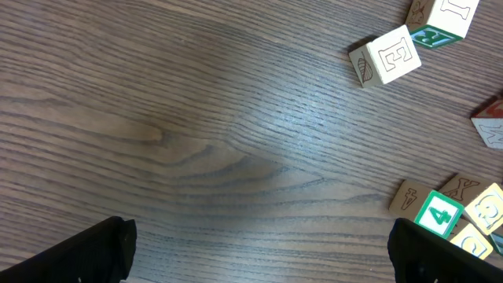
Up-down offset from the TCP line to the white acorn cube located at (385, 59), per the wrist camera, in millimeters? Format: JSON Use signs: + is down.
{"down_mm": -47}
Where does the white acorn cube located at (385, 59) sit laterally compared with the fingertips, in millimeters? Format: JSON Use signs: + is right.
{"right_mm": 91}
depth from camera for the white acorn cube located at (385, 59)
Use millimeters. Format: JSON
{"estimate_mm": 172}
